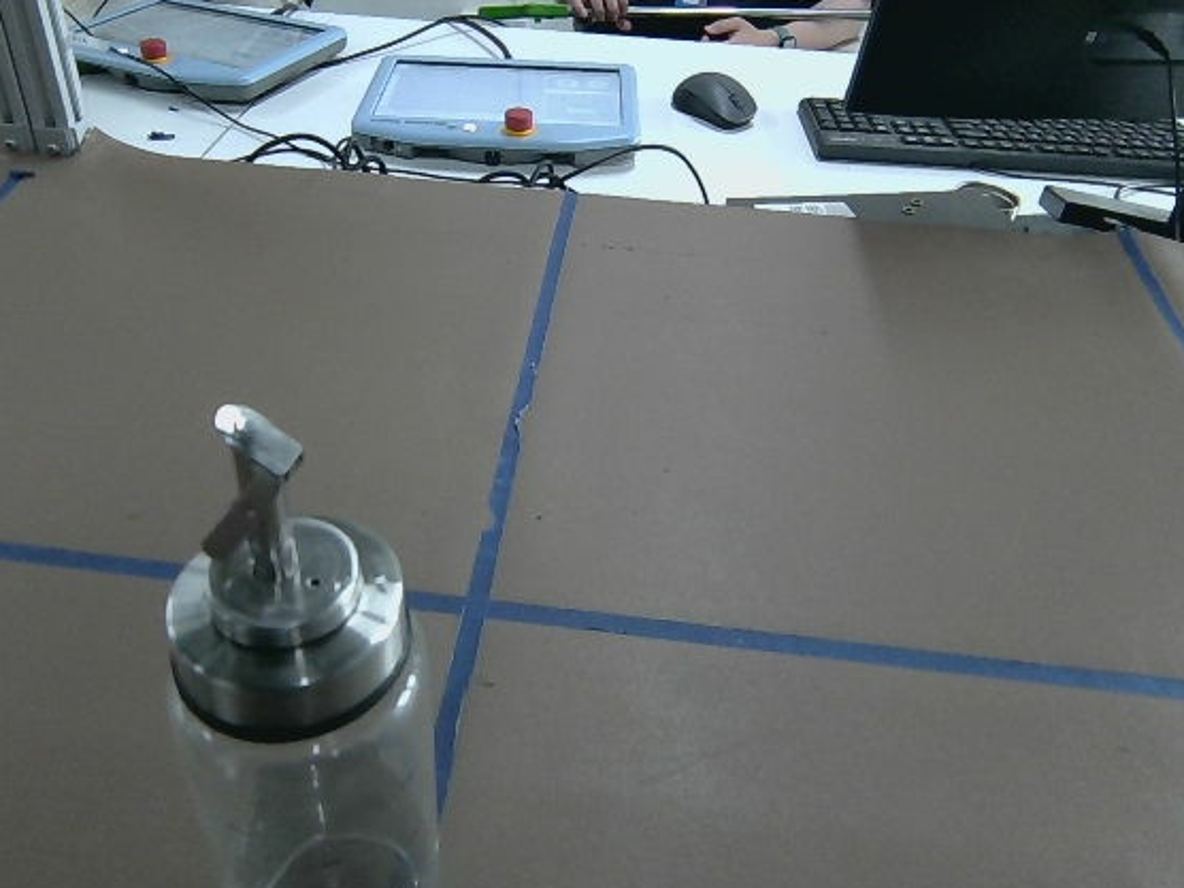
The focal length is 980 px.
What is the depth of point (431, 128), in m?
0.999
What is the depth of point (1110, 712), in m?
0.397
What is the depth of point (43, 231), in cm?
66.1
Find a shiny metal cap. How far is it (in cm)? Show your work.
Pixel: (288, 622)
Opposite edges: (194, 559), (404, 613)
Apparent size = √((404 - 194)² + (613 - 559)²) = 217 px
Real size ≈ 4.9 cm
Distance from the camera = focal length · real size / apparent size = 980 · 4.9 / 217 = 22.1 cm
